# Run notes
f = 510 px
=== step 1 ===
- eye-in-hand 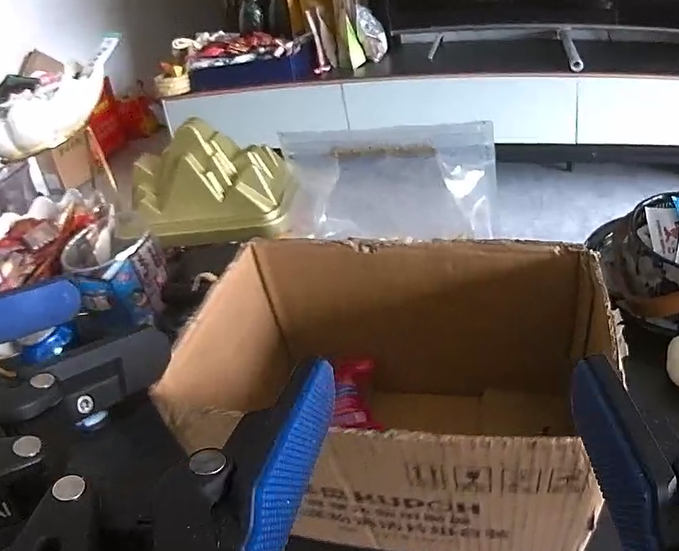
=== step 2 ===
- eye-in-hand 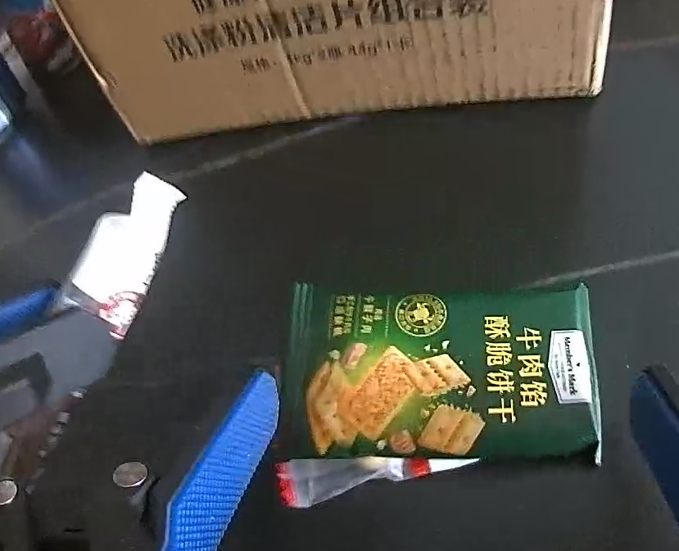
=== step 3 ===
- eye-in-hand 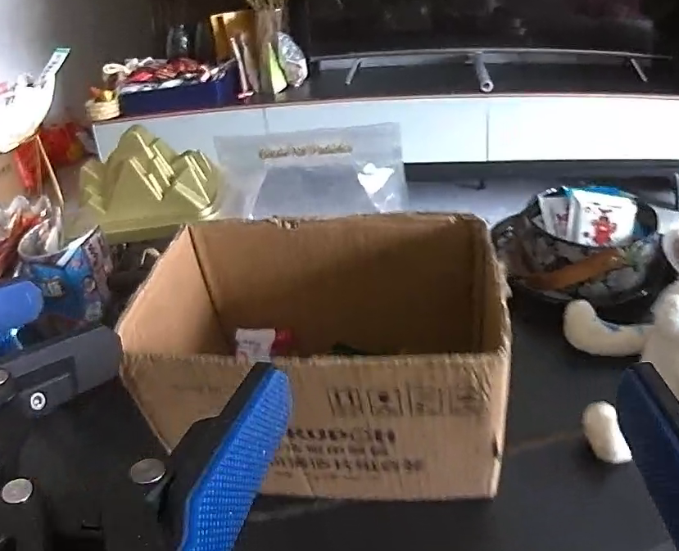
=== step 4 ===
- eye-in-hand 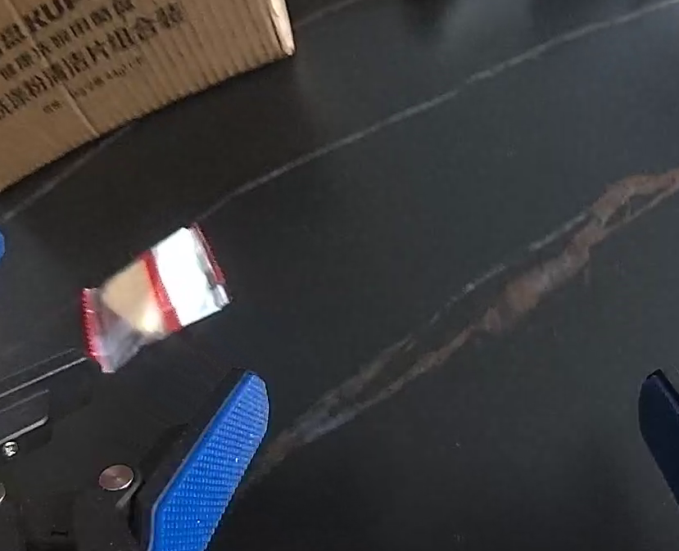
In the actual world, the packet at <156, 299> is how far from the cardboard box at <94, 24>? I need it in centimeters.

14.6 cm.

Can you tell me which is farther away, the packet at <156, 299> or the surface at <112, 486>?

The packet at <156, 299>.

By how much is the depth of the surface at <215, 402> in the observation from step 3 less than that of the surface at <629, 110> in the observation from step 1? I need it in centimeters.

82.7 cm.

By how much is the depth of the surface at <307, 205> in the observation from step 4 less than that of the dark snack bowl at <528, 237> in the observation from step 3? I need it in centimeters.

29.3 cm.

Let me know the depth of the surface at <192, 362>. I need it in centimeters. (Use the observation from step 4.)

18.1 cm.

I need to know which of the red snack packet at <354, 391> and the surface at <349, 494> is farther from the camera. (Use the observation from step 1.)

The red snack packet at <354, 391>.

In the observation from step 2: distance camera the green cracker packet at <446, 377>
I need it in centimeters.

12.5 cm.

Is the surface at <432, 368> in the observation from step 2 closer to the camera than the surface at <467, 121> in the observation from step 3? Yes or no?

Yes.

